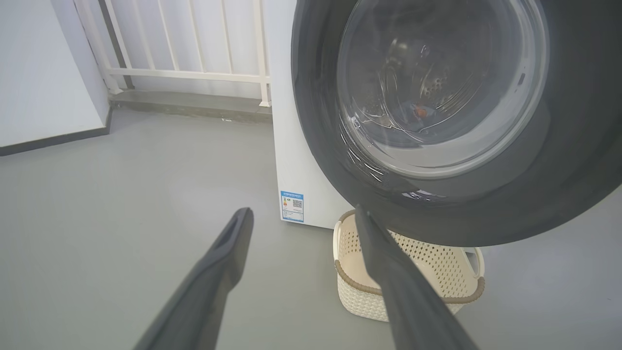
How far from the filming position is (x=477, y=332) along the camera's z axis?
493 millimetres

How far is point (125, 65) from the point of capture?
1.400 m

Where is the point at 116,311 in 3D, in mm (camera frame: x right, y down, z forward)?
(-438, 279, 510)

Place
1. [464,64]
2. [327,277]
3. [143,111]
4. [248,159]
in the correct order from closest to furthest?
[464,64] < [327,277] < [248,159] < [143,111]

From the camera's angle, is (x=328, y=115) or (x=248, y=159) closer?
(x=328, y=115)

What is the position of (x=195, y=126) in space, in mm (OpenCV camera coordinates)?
(-664, -344, 1330)

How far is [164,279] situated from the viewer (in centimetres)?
58.4

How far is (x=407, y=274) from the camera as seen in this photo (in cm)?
6.9

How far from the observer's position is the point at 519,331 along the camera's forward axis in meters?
0.497

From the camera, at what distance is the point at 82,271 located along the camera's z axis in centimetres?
59.3

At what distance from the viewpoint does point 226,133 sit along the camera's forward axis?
1.278m

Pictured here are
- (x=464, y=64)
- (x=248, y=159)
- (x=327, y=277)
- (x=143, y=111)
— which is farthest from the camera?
(x=143, y=111)

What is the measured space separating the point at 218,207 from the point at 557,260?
3.475 ft

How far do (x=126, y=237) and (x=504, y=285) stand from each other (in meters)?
1.061

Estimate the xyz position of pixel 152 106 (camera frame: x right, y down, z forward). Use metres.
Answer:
(-0.996, -0.502, 1.449)

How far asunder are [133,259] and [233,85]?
113.7 centimetres

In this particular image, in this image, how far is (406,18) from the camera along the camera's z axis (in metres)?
0.410

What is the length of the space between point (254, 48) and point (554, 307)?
1522 millimetres

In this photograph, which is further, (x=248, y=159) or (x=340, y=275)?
(x=248, y=159)

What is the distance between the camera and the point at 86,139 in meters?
1.239

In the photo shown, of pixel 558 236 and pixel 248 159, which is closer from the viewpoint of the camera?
pixel 558 236

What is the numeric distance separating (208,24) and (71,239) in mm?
1137

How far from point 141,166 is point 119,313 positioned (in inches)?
28.25
